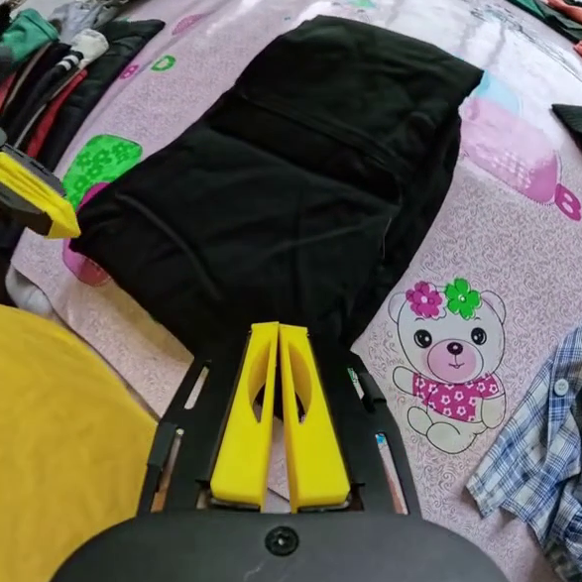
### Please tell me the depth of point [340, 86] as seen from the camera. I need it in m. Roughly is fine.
around 0.21 meters

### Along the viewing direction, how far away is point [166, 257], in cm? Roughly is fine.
around 23 centimeters

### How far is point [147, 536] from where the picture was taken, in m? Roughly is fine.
around 0.03 meters

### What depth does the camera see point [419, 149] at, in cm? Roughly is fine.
around 20 centimeters

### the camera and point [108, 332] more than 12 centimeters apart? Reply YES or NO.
YES

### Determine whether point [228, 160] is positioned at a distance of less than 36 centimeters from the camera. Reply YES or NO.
YES

